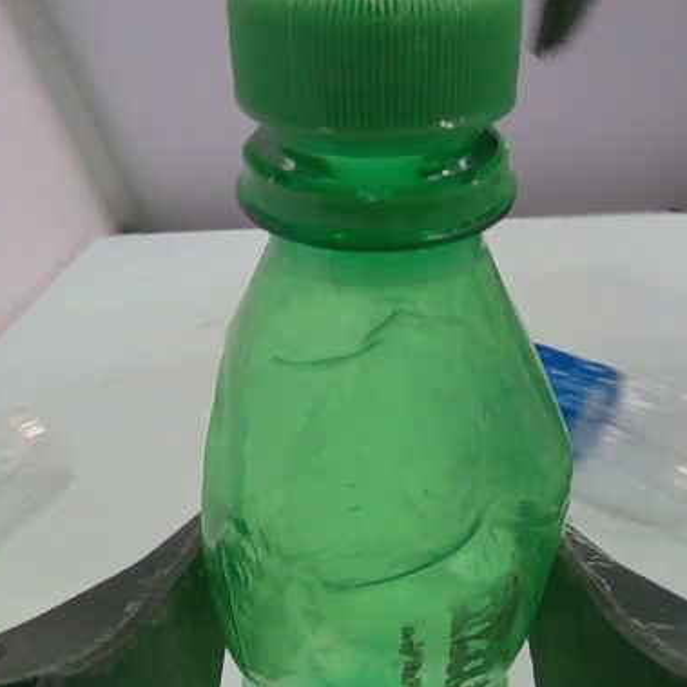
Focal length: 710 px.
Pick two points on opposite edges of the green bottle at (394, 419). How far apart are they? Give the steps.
Actual size ≈ 5.1 cm
Edge pixels: (211, 419), (559, 419)
Size in pixels = 559 - 211 = 348 px
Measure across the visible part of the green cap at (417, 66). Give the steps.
Actual size ≈ 2.9 cm
Edge pixels: (232, 66), (517, 66)
Size in pixels = 517 - 232 = 285 px
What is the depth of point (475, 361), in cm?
8.8
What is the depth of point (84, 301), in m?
0.739
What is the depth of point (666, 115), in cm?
65.9
